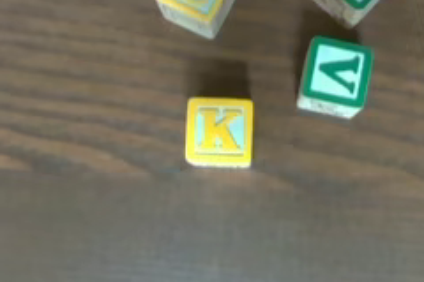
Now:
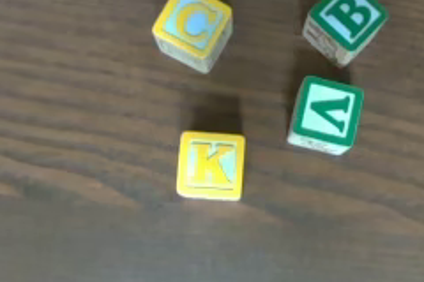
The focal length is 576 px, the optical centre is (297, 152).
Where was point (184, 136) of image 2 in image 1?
[191, 102]
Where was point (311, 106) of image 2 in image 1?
[320, 68]
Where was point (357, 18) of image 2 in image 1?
out of view
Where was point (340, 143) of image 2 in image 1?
[350, 105]
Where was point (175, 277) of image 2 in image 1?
[188, 246]
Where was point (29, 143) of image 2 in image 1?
[35, 116]
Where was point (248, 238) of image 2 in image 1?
[260, 205]
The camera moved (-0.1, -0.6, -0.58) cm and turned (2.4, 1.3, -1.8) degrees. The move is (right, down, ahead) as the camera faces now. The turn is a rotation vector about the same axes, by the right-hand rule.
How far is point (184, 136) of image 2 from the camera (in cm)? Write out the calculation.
In image 1: (191, 102)
Lens distortion: small
Without the rotation = (191, 102) rotated by (-2.4, -1.3, 1.8) degrees = (179, 123)
Shift in y = 123 - 136 = -13 px
Pixels from centre = 123 - 152 = -29 px
Depth = (focal length * move down - pixels from centre * move ahead) / shift = (576 * (-0.6) - (-29) * (-0.58)) / (-13) = (-345.6 - 16.82) / (-13) = -362.42 / (-13) = 27.9 cm
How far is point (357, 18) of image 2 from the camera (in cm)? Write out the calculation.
In image 1: out of view, so can't triangulate
Depth ~ 28.7 cm
